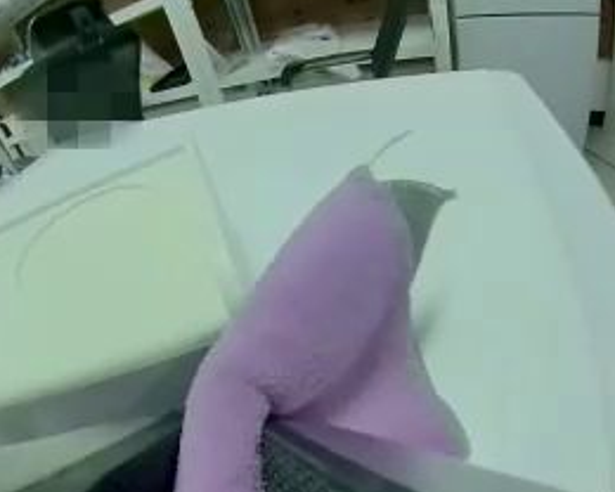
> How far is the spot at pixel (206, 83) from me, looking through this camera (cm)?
Maybe 152.2 centimeters.
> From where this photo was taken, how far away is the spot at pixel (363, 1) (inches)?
About 68.1 inches.
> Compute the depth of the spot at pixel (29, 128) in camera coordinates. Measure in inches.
Estimated at 84.5 inches.
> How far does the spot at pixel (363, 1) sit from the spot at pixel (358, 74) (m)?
Best guess: 0.780 meters.
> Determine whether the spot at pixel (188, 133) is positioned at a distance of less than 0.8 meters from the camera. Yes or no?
Yes.
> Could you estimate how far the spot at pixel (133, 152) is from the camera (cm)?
46.5 centimeters or so.
